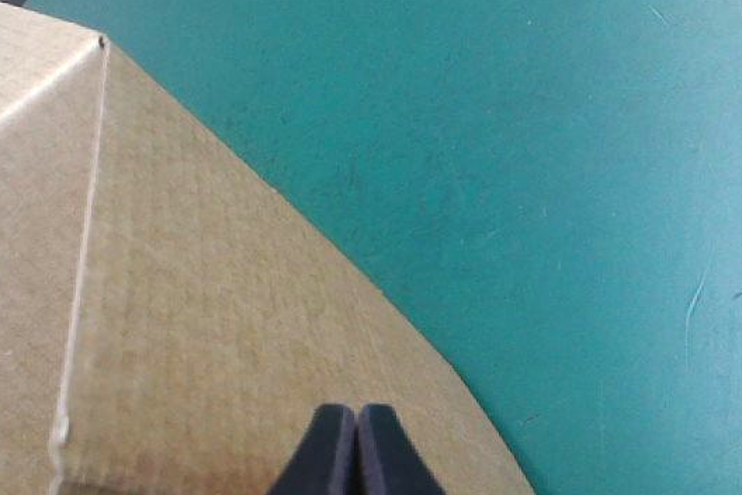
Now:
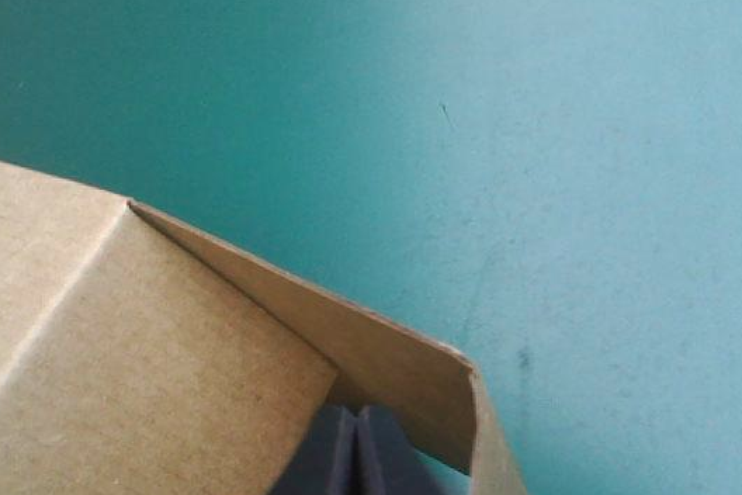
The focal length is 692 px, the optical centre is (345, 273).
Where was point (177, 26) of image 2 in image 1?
out of view
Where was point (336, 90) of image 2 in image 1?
out of view
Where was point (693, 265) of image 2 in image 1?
out of view
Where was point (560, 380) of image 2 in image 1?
out of view
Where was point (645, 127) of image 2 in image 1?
out of view
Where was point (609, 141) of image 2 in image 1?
out of view
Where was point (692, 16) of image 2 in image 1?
out of view
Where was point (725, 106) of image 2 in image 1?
out of view
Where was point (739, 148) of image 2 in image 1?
out of view
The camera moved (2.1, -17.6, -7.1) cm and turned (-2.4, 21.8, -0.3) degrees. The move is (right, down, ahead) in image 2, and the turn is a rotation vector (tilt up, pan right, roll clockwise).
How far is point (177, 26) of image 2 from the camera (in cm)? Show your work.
Same point in image 1: out of view, so can't triangulate
Depth by eye ≈ 46.9 cm
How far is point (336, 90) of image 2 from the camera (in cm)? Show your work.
Same point in image 1: out of view, so can't triangulate
Depth by eye ≈ 41.1 cm
